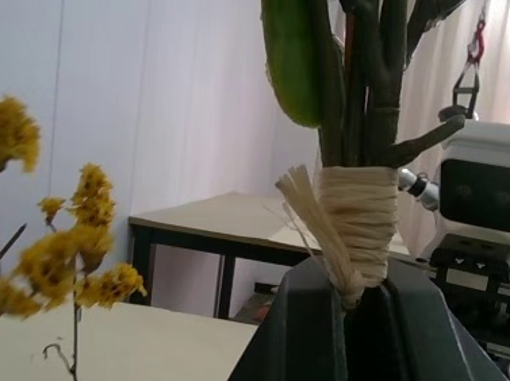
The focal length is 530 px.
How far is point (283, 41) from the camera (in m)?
0.082
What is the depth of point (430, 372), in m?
0.064
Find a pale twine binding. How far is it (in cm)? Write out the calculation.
Position in the image: (352, 218)
Edge pixels: (317, 241), (397, 195)
Apparent size = √((397 − 317)² + (241 − 195)²) = 92 px
Physical size ≈ 1.5 cm
Depth = focal length × physical size ÷ apparent size = 530 × 1.5 ÷ 92 = 8.6 cm
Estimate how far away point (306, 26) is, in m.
0.080
